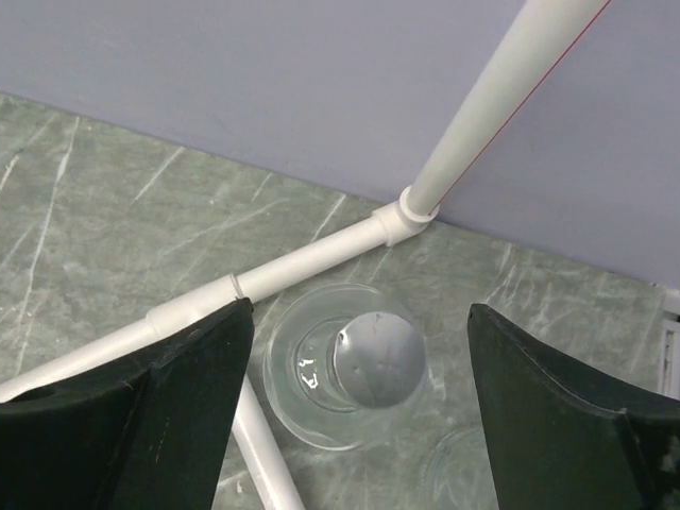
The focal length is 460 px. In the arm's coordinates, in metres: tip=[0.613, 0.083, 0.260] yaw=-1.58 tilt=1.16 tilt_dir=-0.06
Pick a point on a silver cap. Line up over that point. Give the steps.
Silver cap: pixel (378, 361)
Spot straight below the gripper: (356, 314)
Error right in the image ≈ 0.008 m
Error up in the image ≈ -0.015 m
Image right, in the arm's axes = (cos(yaw), sin(yaw)) = (cos(-1.58), sin(-1.58)) = (-0.009, -1.000)
Image up, in the arm's axes = (-sin(yaw), cos(yaw)) = (1.000, -0.009)
Move = error right × image right + error up × image up = 0.008 × (-0.009, -1.000) + (-0.015) × (1.000, -0.009) = (-0.015, -0.008) m
Target = tip + move = (0.613, 0.083) + (-0.015, -0.008) = (0.598, 0.075) m
Distance to move = √((-0.015)² + (-0.008)²) = 0.017 m
Lined up before moving (within 0.02 m)? 0.017 < 0.02, so yes
